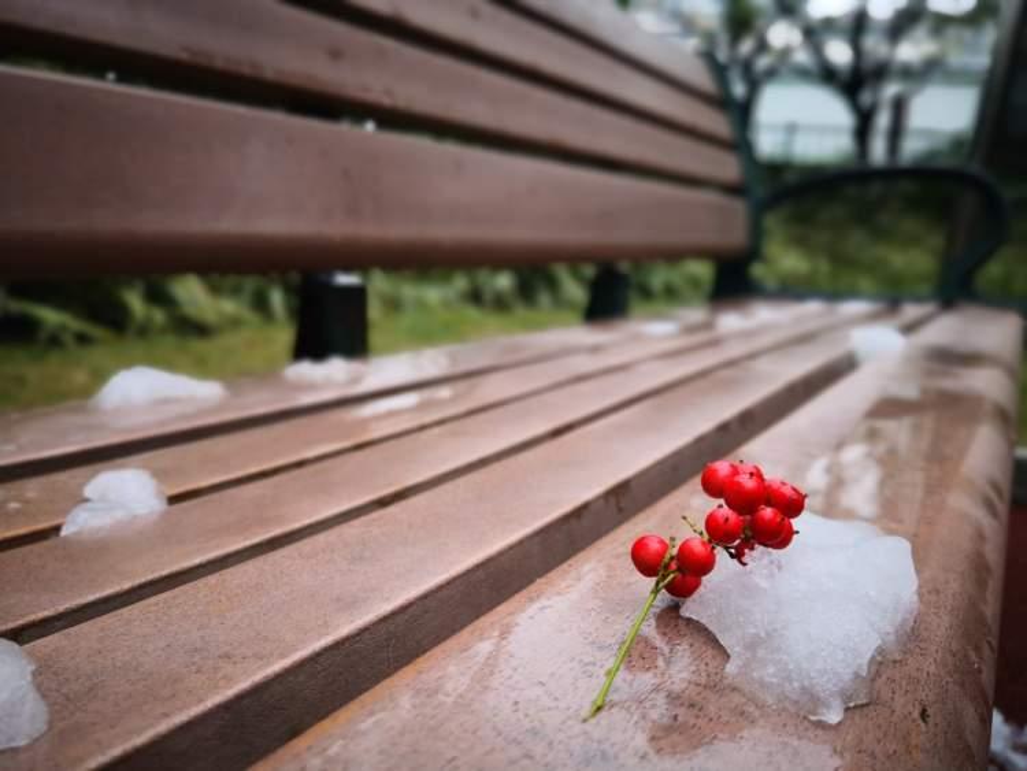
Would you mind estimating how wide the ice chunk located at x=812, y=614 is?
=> 0.040m, roughly.
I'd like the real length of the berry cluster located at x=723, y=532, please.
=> Probably 0.063m.
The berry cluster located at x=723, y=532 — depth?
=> It's 0.246m away.
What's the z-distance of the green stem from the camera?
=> It's 0.221m away.
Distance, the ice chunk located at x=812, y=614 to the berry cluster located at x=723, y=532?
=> It comes to 0.024m.
